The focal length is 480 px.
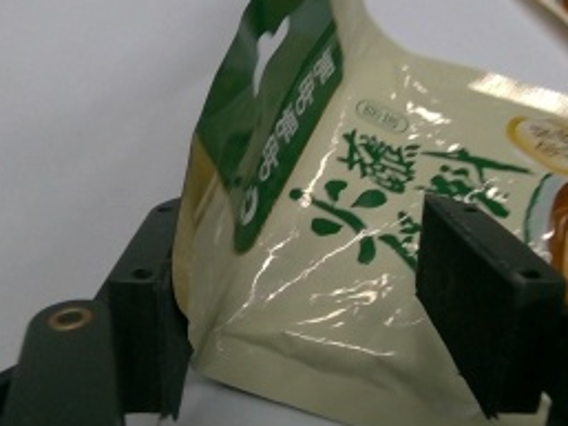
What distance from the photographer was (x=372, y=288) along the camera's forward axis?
0.13 m

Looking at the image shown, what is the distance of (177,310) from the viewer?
78 millimetres

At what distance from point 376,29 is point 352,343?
11.7 centimetres

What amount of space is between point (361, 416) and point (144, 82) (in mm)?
118

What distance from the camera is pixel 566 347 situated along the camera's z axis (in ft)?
0.22

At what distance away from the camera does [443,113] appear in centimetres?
15.9

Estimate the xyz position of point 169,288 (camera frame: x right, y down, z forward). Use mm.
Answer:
(-18, 12, 74)

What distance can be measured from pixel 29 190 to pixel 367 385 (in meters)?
0.10

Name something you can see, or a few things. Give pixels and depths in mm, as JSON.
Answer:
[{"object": "pouch", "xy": [365, 228], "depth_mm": 135}]

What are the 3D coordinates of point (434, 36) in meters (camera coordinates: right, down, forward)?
(0.056, -0.066, 0.181)

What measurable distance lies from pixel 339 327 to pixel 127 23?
0.13 meters

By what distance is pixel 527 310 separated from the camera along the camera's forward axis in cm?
7.0

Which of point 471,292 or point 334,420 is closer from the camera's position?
point 471,292

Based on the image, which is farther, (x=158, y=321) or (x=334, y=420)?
(x=334, y=420)

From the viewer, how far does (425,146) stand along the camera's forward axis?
0.15 metres

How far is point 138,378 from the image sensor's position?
0.07 metres

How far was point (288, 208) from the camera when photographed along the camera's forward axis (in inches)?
5.30
